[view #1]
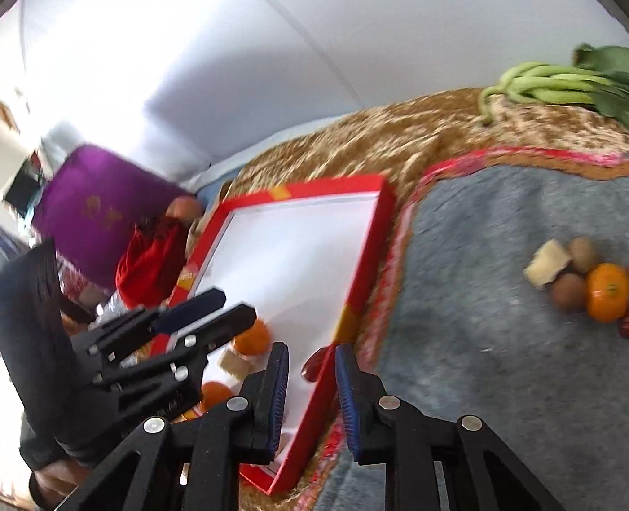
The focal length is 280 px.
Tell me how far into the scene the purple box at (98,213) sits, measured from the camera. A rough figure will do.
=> around 40 cm
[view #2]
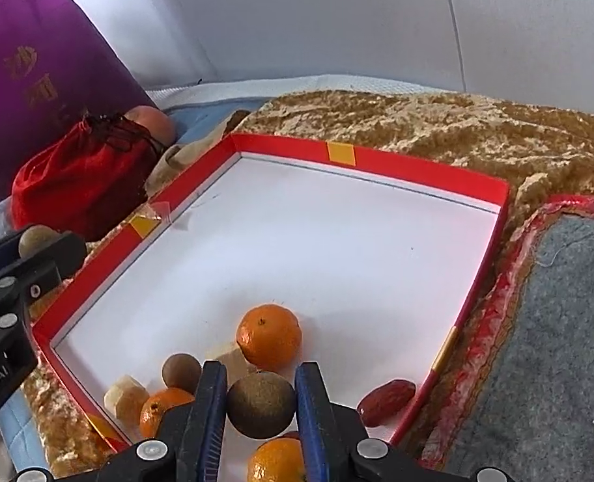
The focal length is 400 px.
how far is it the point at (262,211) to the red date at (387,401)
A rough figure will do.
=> around 19 cm
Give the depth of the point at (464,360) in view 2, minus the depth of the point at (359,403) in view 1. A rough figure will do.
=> 11 cm
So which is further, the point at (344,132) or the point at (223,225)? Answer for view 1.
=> the point at (223,225)
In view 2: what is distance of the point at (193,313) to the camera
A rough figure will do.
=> around 26 cm
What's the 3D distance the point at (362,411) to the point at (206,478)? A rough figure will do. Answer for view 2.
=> around 12 cm
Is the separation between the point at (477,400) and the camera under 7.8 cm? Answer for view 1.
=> no
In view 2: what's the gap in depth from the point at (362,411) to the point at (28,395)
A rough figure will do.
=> around 5 cm
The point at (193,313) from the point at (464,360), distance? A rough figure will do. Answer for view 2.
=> around 17 cm
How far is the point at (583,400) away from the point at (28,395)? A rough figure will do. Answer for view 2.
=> around 36 cm
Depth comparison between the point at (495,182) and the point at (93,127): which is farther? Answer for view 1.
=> the point at (93,127)
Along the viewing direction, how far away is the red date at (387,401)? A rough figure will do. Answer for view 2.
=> around 18 cm
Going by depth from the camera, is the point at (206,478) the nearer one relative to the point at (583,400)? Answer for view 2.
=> yes
